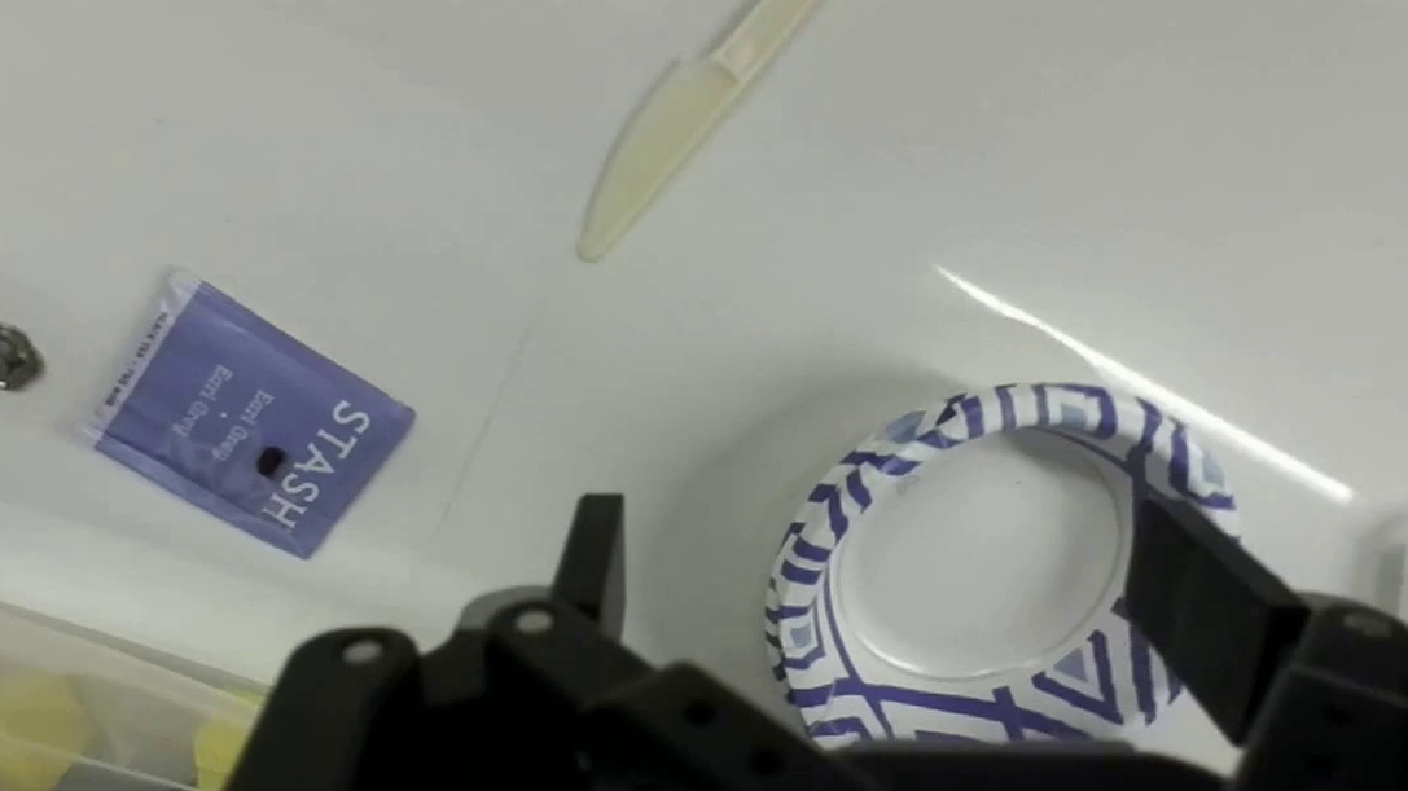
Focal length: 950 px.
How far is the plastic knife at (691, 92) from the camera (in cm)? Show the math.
Real size ≈ 1.8 cm
Opposite edges: (669, 74), (720, 117)
Size in pixels = √((720 − 669)² + (117 − 74)²) = 67 px
Distance = focal length × real size / size in pixels = 950 × 1.8 / 67 = 25.5 cm
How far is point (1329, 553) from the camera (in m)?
0.345
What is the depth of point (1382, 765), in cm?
8.5
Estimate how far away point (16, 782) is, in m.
0.331
